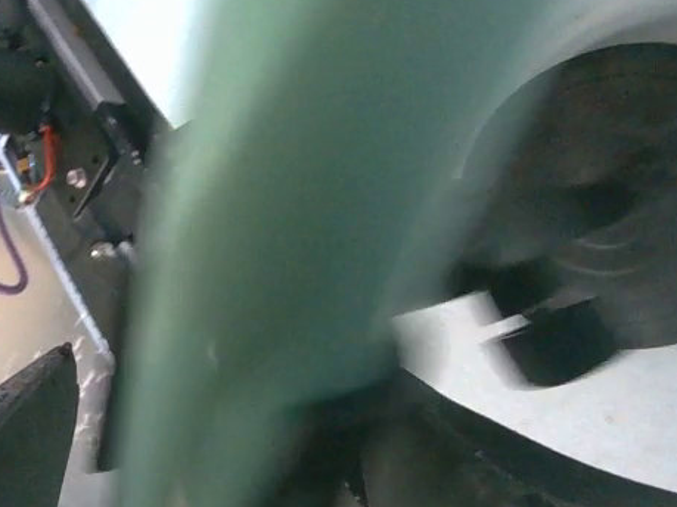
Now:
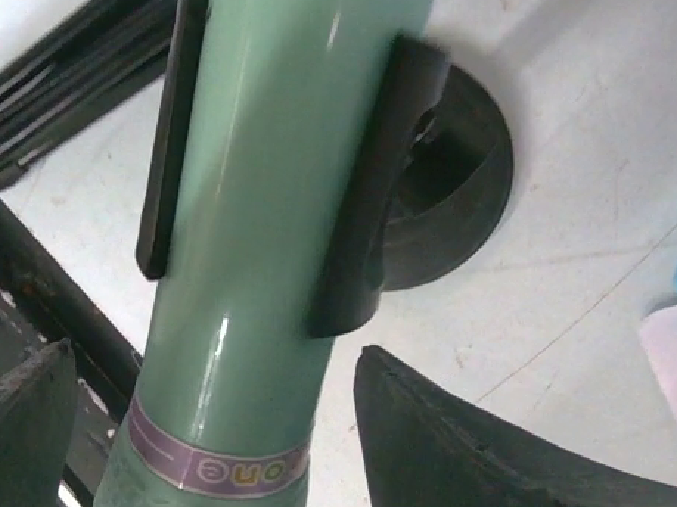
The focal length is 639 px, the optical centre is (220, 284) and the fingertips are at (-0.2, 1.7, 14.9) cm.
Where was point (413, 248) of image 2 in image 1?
[660, 297]
